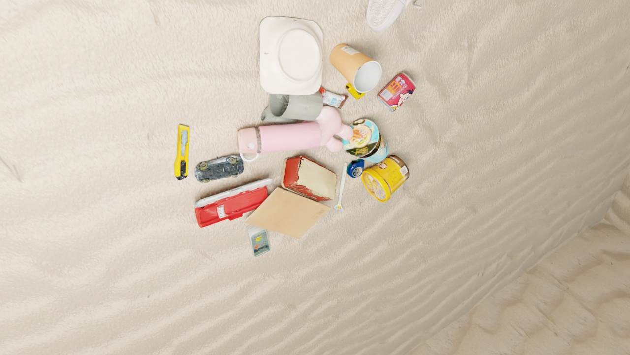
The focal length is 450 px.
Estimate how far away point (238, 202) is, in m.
1.137
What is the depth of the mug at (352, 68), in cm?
105.9
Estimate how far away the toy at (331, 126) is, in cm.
119.2
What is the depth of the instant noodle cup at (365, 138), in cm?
128.5
